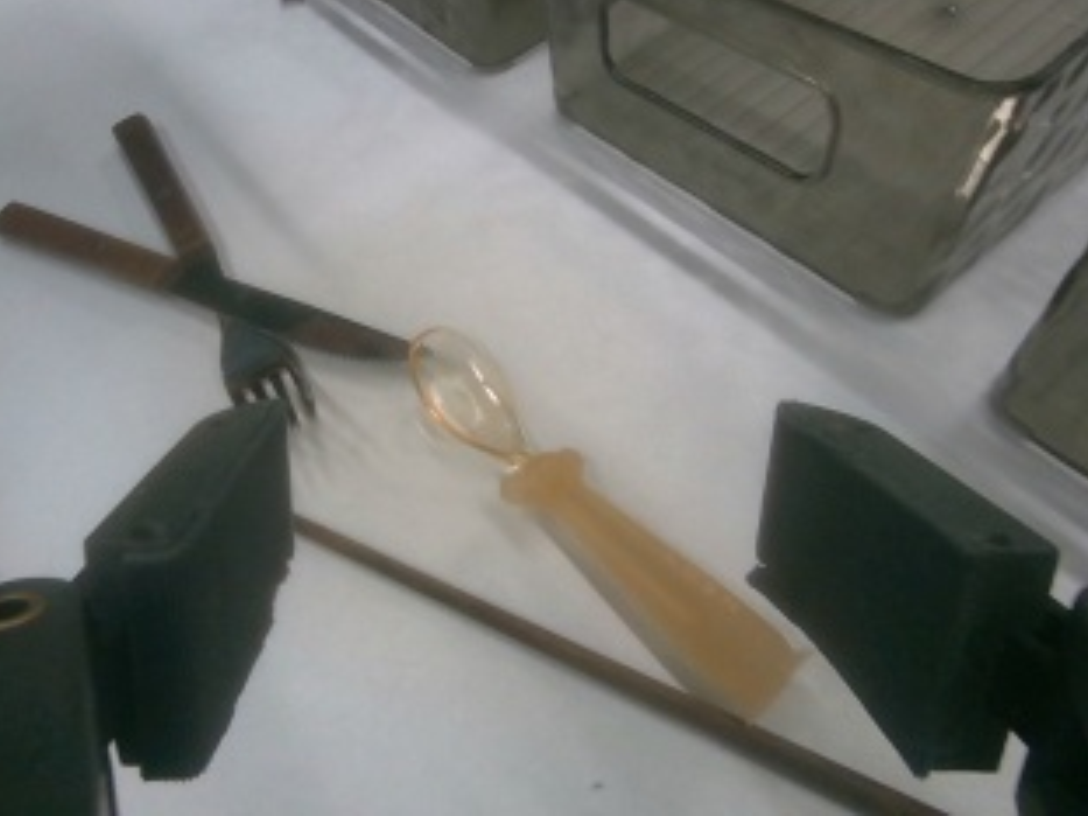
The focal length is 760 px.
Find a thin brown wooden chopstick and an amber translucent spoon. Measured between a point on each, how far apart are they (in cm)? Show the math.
Thin brown wooden chopstick: at (788, 758), depth ≈ 16.1 cm
Amber translucent spoon: at (711, 642), depth ≈ 17.3 cm
Gap in the image plane ≈ 2.5 cm
Depth gap = 17.3 - 16.1 = 1.2 cm
Distance = √(gap in the image plane² + depth gap²) = √(2.5² + 1.2²) = 2.8 cm
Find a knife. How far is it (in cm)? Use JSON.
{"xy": [29, 225], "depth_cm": 29.7}
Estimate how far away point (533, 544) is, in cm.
19.9
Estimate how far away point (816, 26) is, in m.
0.174
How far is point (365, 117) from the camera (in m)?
0.311
